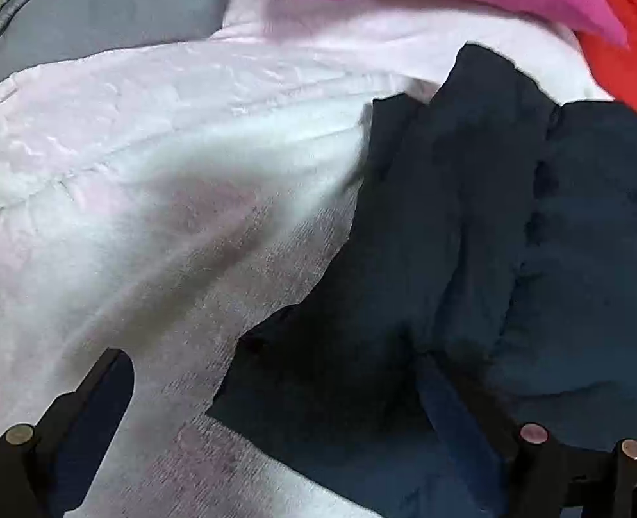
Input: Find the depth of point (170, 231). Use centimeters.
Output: 21.0 centimeters.
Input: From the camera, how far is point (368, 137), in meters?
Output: 0.268 meters.
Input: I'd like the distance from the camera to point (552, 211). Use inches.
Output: 6.8 inches.
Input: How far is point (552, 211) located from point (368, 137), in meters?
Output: 0.141 meters.
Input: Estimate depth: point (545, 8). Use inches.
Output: 11.7 inches.
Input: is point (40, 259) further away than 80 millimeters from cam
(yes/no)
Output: Yes.
